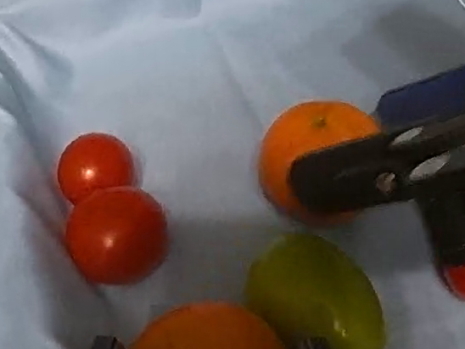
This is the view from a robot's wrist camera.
Prompt: If a hook dragged the red tomato at (x=116, y=227) horizontally until it lined up with the picture's centre, would it move right or left?
Response: right

Prompt: In a horizontally flipped copy of this photo, which side would the red tomato at (x=116, y=227) be on compared with the green fruit at (x=305, y=285), left or right?
Response: right

Prompt: Which of the red tomato at (x=116, y=227) or the green fruit at (x=305, y=285) would a wiper moving downward from the image's top border reach sooner?
Response: the red tomato

Prompt: Suppose the image is mirrored across its horizontal midline. Is the green fruit at (x=305, y=285) then left or right of centre?
Response: right

